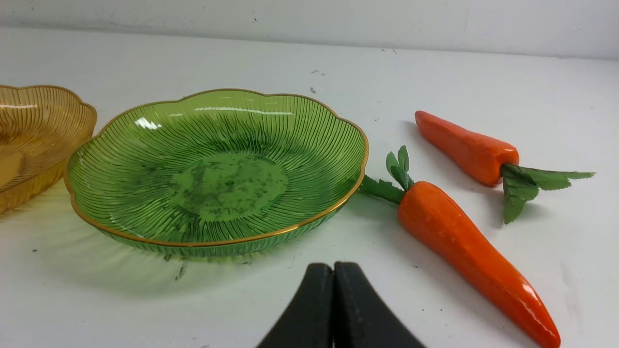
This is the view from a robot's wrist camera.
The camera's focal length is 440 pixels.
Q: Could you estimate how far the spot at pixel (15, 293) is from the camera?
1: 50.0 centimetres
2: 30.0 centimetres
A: 2: 30.0 centimetres
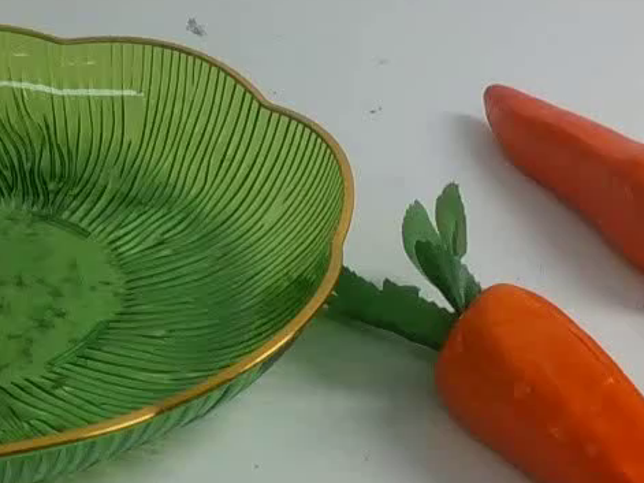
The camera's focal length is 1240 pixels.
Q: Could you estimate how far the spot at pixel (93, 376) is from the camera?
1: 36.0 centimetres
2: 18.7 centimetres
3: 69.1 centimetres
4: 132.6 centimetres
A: 1: 36.0 centimetres
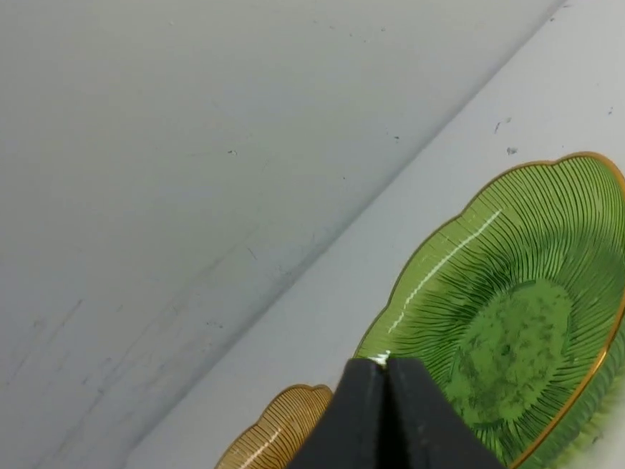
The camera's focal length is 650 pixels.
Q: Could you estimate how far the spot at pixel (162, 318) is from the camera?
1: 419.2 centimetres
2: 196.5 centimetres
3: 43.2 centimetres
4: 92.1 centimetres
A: 4: 92.1 centimetres
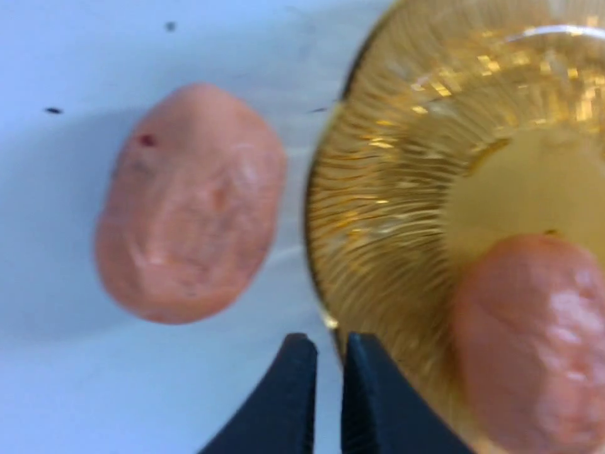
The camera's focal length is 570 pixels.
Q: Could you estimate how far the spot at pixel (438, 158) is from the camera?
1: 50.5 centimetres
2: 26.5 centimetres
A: 2: 26.5 centimetres
